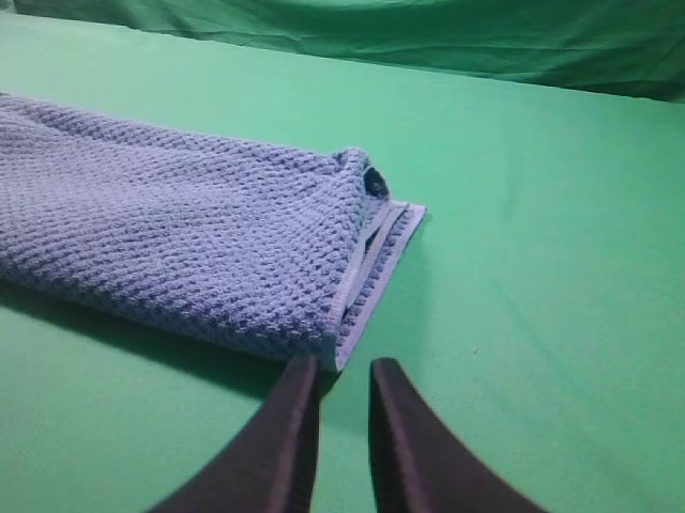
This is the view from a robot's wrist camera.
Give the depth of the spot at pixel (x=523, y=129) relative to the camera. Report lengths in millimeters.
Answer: Its depth is about 584 mm.
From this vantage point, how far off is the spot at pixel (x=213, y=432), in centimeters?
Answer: It's about 30.0 cm away.
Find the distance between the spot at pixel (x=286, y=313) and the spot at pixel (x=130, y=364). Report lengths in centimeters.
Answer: About 8.7 cm.
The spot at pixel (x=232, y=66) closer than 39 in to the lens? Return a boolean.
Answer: True
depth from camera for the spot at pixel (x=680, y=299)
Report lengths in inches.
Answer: Roughly 15.5 in.
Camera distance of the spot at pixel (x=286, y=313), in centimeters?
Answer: The depth is 31.6 cm.
